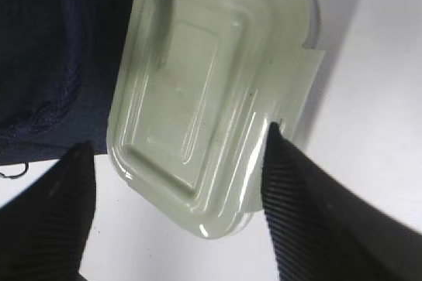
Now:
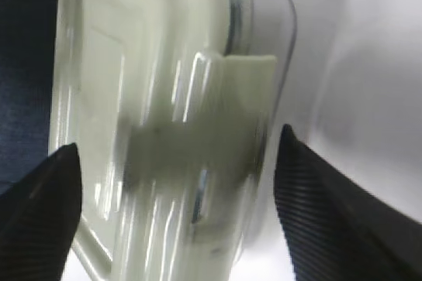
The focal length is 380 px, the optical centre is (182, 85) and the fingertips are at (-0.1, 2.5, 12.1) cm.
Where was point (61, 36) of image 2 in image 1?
[143, 24]
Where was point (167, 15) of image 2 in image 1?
[269, 22]
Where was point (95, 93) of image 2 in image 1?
[180, 70]
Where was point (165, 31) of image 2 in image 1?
[266, 32]
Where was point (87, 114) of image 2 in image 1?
[169, 85]
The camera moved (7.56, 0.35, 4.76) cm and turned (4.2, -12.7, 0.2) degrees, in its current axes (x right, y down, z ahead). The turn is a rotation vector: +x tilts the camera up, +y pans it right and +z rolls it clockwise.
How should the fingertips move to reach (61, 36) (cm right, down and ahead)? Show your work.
In image 1: (143, 24)
Lens distortion: small
Without the rotation = (143, 24) rotated by (-4.2, 12.7, -0.2) degrees = (227, 52)
Parallax in x = 227 - 61 = 166 px
Pixels from centre = 227 - 182 = 45 px
Depth = (focal length * move right - pixels from centre * move ahead) / parallax = (380 * 7.56 - 45 * 4.76) / 166 = (2872.8 - 214.2) / 166 = 2658.6 / 166 = 16.0 cm
Right of the camera = (x - centre x) * depth / focal length = (61 - 182) * 16.0 / 380 = -5.1 cm
Down from the camera = (y - centre y) * depth / focal length = (36 - 85) * 16.0 / 380 = -2.1 cm
Offset = (right, down, depth) - fingertips = (-5.1, -2.1, 16.0) - (-0.1, 2.5, 12.1) = (-5.0, -4.6, 3.9) cm
Would closing now pinch that exact spot? no
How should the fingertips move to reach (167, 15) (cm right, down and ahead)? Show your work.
In image 1: (269, 22)
Lens distortion: small
Without the rotation = (269, 22) rotated by (-4.2, 12.7, -0.2) degrees = (362, 46)
Parallax in x = 362 - 167 = 195 px
Pixels from centre = 362 - 182 = 180 px
Depth = (focal length * move right - pixels from centre * move ahead) / parallax = (380 * 7.56 - 180 * 4.76) / 195 = (2872.8 - 856.8) / 195 = 2016 / 195 = 10.3 cm
Right of the camera = (x - centre x) * depth / focal length = (167 - 182) * 10.3 / 380 = -0.4 cm
Down from the camera = (y - centre y) * depth / focal length = (15 - 85) * 10.3 / 380 = -1.9 cm
Offset = (right, down, depth) - fingertips = (-0.4, -1.9, 10.3) - (-0.1, 2.5, 12.1) = (-0.3, -4.4, -1.8) cm
Would closing now pinch that exact spot? no
